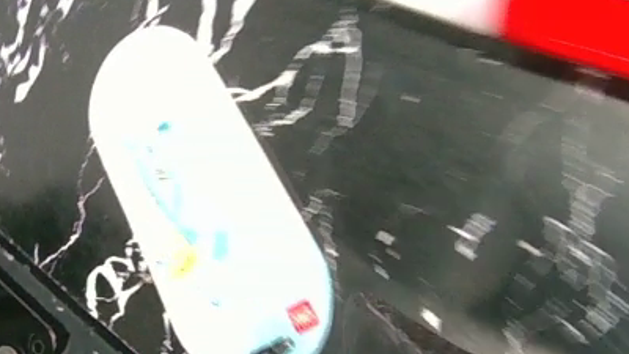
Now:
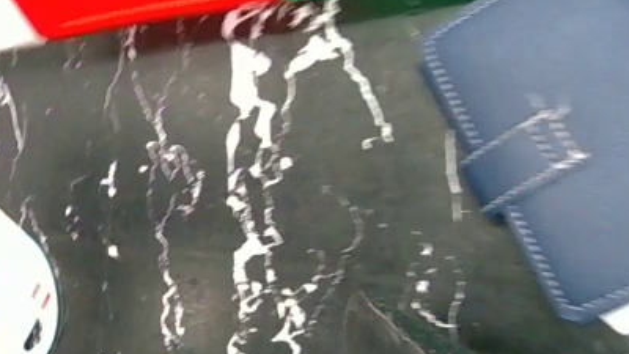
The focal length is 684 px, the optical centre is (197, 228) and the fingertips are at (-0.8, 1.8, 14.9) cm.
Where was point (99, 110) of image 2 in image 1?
[493, 138]
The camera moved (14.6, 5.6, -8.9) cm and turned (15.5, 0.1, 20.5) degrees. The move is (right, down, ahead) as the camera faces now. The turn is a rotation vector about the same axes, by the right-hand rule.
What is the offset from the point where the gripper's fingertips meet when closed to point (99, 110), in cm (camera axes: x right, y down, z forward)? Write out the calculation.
In image 1: (493, 138)
Lens distortion: small
Corrected for the turn = (493, 138) rotated by (-15.5, -0.1, -20.5) degrees = (469, 224)
Parallax in x = 469 − 99 = 370 px
Pixels from centre = 469 − 197 = 272 px
Depth = (focal length × move right − pixels from centre × move ahead) ÷ parallax = (684 × 14.6 − 272 × (-8.9)) ÷ 370 = (9986.4 − (-2420.8)) ÷ 370 = 12407.2 ÷ 370 = 33.5 cm
Right of the camera = (x − centre x) × depth ÷ focal length = (99 − 197) × 33.5 ÷ 684 = -4.8 cm
Down from the camera = (y − centre y) × depth ÷ focal length = (110 − 228) × 33.5 ÷ 684 = -5.8 cm
From the fingertips = (right, down, depth) − fingertips = (-4.8, -5.8, 33.5) − (-0.8, 1.8, 14.9) = (-4.0, -7.6, 18.6) cm
Between the fingers? no
